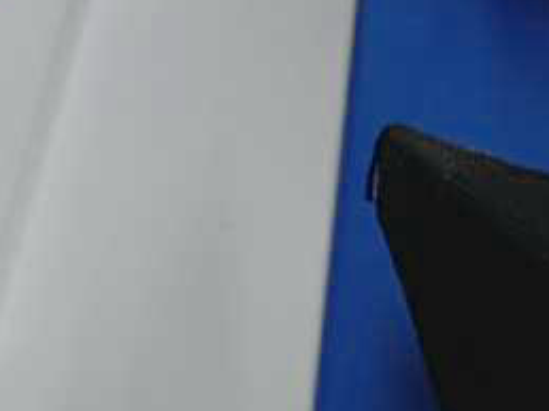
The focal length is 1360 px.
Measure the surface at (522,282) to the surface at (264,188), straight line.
259 mm
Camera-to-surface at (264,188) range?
376 mm
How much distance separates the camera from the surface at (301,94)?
394 mm
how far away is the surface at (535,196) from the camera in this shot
132 mm
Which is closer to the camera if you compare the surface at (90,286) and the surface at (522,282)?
the surface at (522,282)
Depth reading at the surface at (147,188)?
369 mm
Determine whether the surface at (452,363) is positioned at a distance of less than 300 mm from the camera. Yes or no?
yes
